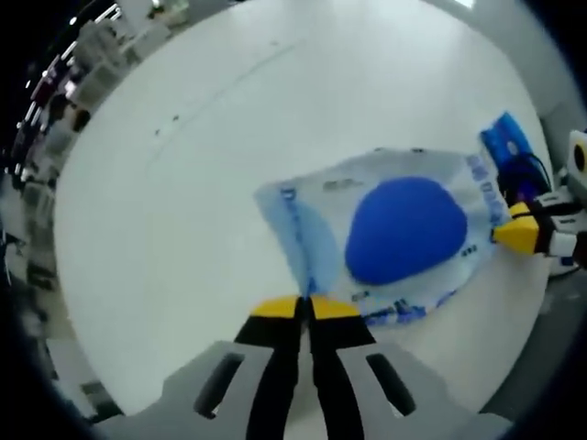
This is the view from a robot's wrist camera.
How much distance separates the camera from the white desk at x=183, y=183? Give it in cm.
16.8 centimetres

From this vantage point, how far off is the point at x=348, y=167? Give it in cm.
15.1 centimetres

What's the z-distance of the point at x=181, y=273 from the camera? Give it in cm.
14.5 centimetres

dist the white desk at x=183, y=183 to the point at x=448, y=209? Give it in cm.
24.3 centimetres

